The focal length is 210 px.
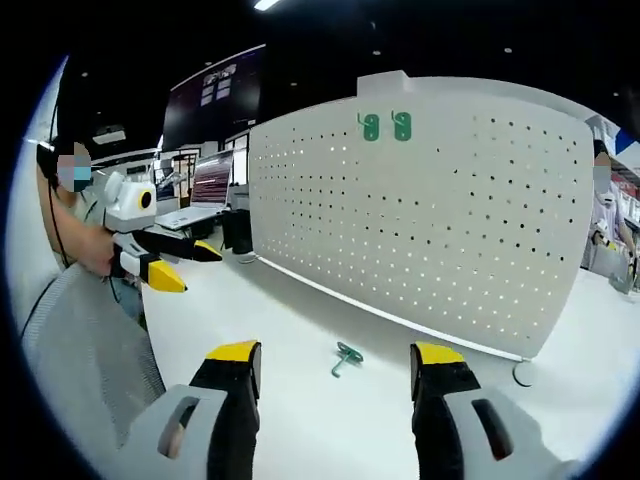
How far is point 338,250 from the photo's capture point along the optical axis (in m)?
0.389

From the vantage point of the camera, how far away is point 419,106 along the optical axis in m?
0.230

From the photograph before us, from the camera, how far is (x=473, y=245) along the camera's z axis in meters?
0.238

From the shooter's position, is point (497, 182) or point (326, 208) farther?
point (326, 208)

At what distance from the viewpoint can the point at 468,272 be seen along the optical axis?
249mm

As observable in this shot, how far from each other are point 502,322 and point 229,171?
2.991 feet

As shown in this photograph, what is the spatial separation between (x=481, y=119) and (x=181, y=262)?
0.781 metres

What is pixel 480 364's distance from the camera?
0.731 ft

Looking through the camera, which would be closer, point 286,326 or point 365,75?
point 286,326

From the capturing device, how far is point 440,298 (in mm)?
285

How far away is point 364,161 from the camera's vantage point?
311 mm

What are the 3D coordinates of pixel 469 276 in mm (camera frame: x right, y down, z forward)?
(192, 43, 250)

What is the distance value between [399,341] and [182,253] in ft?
1.152

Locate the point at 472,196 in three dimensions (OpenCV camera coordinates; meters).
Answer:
(0.180, -0.063, 0.224)

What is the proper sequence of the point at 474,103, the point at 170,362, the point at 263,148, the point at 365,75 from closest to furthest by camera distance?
the point at 474,103, the point at 170,362, the point at 263,148, the point at 365,75

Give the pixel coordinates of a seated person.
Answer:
(605, 225)

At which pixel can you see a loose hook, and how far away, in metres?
(345, 358), 0.259 metres

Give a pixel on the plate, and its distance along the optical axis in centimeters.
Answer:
(449, 220), 25.3 centimeters

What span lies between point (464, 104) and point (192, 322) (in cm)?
54.5

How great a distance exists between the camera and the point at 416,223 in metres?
0.285
